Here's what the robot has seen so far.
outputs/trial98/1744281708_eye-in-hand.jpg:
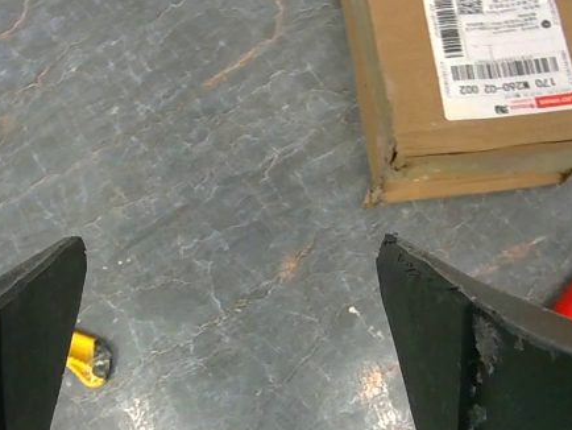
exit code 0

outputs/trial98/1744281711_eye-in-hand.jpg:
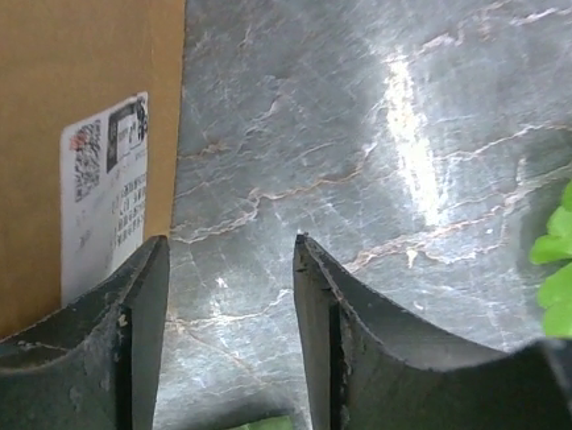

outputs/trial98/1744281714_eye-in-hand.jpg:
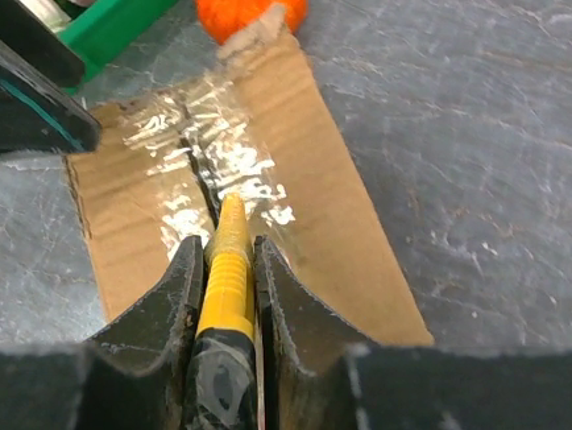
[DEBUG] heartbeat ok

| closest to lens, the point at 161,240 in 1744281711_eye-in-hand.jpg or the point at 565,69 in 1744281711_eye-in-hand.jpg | point at 161,240 in 1744281711_eye-in-hand.jpg |
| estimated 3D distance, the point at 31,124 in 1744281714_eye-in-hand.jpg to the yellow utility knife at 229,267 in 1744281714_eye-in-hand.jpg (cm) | 10 |
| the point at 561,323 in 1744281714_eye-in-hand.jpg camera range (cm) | 32 |
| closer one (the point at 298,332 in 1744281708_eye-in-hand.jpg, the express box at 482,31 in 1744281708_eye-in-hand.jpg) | express box at 482,31 in 1744281708_eye-in-hand.jpg |
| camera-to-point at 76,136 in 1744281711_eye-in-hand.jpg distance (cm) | 10 |
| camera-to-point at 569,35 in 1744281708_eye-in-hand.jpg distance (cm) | 30 |
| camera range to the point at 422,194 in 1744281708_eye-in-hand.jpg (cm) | 39 |
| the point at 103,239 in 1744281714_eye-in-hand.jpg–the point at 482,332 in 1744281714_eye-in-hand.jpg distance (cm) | 23 |
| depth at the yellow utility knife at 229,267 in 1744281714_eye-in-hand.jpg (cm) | 12 |
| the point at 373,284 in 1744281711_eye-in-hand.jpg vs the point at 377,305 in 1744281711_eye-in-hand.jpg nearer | point at 377,305 in 1744281711_eye-in-hand.jpg |
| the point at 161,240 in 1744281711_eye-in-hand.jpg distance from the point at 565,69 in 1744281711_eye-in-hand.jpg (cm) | 14 |
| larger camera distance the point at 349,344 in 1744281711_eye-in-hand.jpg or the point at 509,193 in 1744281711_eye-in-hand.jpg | point at 509,193 in 1744281711_eye-in-hand.jpg |
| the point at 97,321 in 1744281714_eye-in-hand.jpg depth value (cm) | 34 |
